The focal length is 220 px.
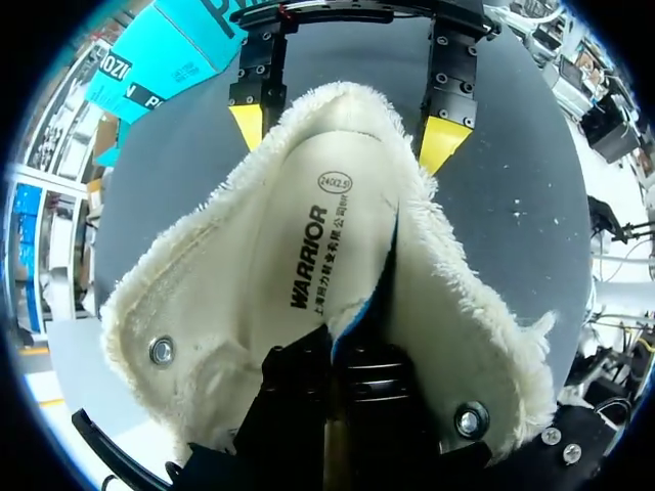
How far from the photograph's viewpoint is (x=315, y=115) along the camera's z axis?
3.39 inches

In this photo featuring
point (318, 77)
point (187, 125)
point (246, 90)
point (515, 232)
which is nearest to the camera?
point (246, 90)

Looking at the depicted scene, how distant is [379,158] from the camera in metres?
0.095

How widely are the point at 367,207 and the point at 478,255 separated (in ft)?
0.244

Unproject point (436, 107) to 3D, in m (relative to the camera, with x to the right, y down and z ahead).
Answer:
(0.041, -0.058, 0.065)

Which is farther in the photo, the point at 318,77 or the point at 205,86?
the point at 205,86

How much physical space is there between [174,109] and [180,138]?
0.081 meters

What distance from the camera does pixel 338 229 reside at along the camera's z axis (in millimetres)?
97

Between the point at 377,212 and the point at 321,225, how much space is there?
1.01 inches

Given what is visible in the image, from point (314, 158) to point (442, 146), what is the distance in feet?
0.194

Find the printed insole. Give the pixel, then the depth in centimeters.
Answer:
(306, 247), 9.7 centimeters

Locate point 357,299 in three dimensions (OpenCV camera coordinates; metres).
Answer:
(0.011, 0.021, 0.095)

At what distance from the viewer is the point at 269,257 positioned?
0.095 meters

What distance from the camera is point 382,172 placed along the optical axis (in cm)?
9.5

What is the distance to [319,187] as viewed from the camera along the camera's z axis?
0.097 m

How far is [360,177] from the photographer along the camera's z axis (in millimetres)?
97

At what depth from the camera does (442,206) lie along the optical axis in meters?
0.113

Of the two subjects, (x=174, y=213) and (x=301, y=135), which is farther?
(x=174, y=213)
